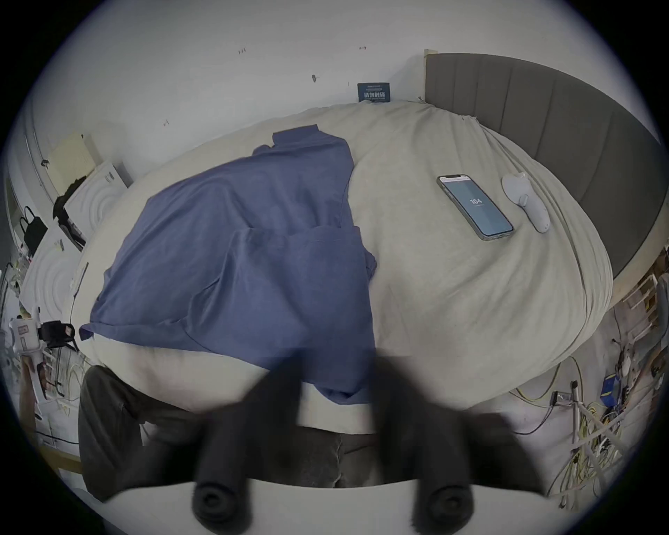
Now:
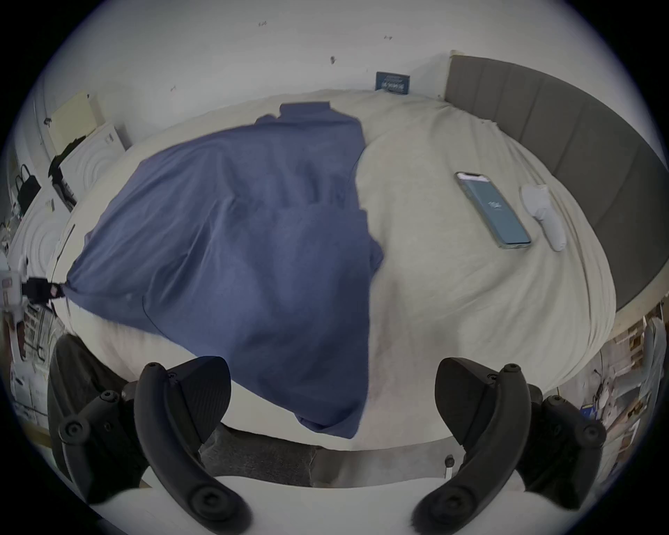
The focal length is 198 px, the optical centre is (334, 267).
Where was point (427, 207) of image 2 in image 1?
[412, 216]
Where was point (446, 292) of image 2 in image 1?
[432, 287]
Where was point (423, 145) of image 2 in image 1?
[406, 156]
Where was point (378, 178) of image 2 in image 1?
[368, 196]
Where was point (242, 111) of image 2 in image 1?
[237, 141]
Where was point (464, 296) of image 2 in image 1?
[449, 288]
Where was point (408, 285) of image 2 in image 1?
[399, 284]
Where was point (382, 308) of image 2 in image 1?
[380, 306]
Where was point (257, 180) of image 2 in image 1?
[265, 211]
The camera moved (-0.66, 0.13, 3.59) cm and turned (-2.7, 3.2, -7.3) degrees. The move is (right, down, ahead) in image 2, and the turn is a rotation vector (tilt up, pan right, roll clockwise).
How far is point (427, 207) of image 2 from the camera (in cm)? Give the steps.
Same point in image 1: (412, 216)
Lens distortion: too large to triangulate
Depth ≈ 17.2 cm
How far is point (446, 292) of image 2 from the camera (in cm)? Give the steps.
Same point in image 1: (432, 287)
Lens distortion: too large to triangulate
Depth ≈ 12.9 cm
